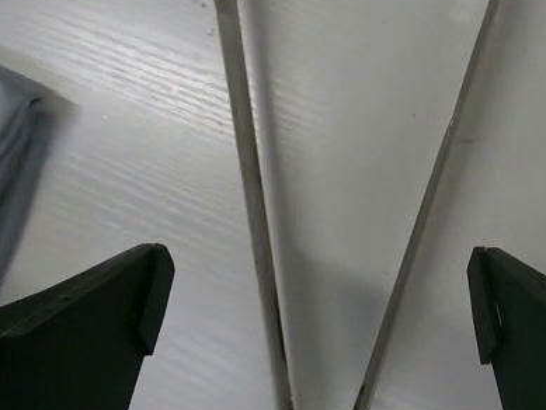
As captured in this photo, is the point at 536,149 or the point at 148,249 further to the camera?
the point at 536,149

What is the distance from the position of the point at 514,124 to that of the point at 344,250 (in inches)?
3.20

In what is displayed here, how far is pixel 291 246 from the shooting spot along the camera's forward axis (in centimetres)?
22.2

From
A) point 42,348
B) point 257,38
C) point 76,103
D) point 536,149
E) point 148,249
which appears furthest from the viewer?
point 76,103

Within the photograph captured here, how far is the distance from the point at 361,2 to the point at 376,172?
2.61 inches

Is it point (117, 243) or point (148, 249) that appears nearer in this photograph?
point (148, 249)

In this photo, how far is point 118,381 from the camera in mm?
131

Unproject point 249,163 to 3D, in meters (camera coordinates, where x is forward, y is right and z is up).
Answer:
(0.224, -0.009, 0.017)

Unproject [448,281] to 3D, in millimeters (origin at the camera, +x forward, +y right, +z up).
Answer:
(208, 68, -30)

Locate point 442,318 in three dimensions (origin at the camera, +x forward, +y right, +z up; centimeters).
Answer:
(20.9, 6.6, -4.4)

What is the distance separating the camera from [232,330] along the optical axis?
230 mm

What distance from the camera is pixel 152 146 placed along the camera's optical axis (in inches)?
9.18

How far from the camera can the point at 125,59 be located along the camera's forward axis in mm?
234

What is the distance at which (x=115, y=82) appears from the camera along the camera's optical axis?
235mm

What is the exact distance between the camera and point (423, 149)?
0.21 m

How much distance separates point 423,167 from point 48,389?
15.1 centimetres

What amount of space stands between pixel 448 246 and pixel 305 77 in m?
0.09

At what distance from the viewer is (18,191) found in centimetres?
24.5

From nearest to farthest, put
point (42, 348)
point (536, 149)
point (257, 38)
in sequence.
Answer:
point (42, 348) → point (536, 149) → point (257, 38)

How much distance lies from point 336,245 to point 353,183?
0.03 metres

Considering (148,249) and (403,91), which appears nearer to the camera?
(148,249)

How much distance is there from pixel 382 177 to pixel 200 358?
0.11 m

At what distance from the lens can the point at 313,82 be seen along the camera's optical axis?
21.6 centimetres
